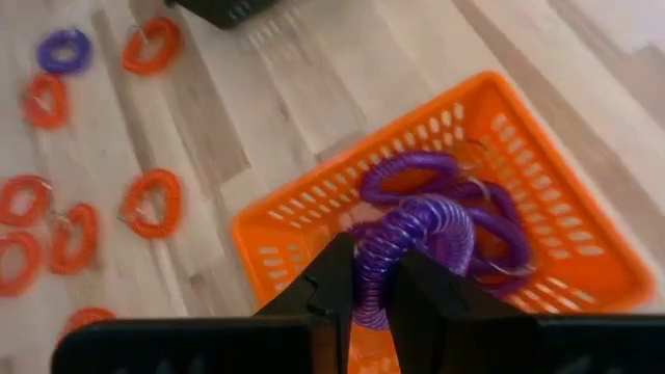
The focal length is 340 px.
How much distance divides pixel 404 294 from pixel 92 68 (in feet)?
1.189

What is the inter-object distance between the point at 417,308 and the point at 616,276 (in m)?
0.118

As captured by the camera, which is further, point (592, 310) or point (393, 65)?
point (393, 65)

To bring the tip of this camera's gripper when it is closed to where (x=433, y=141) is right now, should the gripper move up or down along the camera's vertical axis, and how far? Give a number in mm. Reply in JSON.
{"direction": "up", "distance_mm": 44}

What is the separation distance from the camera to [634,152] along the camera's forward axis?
186mm

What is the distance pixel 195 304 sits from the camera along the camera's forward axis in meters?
0.239

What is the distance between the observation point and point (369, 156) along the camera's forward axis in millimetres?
174

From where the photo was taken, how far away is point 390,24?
23.9cm

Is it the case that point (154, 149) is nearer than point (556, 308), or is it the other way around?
point (556, 308)

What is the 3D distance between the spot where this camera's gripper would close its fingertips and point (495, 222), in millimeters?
89

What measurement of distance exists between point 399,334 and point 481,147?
0.146 metres

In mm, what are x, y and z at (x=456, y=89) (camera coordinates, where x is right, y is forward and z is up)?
(56, 159, 46)

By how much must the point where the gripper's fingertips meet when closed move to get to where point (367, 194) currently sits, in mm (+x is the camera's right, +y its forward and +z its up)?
(6, 83, 14)

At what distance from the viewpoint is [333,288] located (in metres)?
0.068

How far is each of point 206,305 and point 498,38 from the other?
0.878 ft

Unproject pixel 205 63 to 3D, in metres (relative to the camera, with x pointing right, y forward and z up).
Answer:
(-0.110, 0.276, 0.102)

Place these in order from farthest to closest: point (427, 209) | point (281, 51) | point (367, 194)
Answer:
point (281, 51) → point (367, 194) → point (427, 209)

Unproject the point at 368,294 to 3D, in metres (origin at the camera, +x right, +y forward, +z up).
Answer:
(0.008, 0.086, -0.027)

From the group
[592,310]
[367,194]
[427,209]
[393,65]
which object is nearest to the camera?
[427,209]

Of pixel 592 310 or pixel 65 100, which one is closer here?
pixel 592 310

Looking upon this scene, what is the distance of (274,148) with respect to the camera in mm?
245

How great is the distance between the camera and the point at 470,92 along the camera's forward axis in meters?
0.160

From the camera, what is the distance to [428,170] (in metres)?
0.194

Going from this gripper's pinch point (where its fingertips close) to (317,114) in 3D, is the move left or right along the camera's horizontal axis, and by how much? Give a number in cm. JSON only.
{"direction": "left", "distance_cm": 2.6}

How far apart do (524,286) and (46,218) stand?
1.208 ft

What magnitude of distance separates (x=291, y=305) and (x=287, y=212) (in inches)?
5.23

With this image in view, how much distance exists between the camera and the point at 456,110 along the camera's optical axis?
17.1 centimetres
